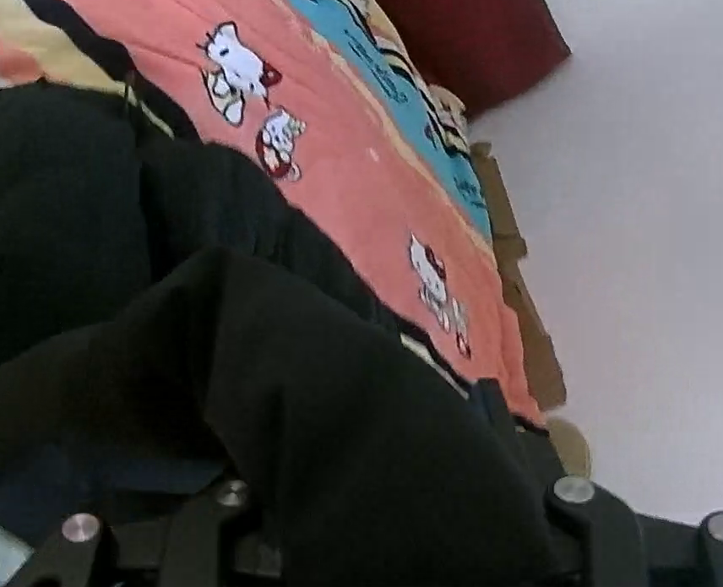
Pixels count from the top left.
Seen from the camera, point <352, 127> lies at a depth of 0.94 meters.
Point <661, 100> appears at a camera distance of 1.42 meters.
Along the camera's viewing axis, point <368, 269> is 0.76 meters out.
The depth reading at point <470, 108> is 1.81 meters.
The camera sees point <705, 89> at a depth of 1.33 meters.
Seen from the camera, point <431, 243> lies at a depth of 1.08 meters.
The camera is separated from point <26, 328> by 0.21 meters.
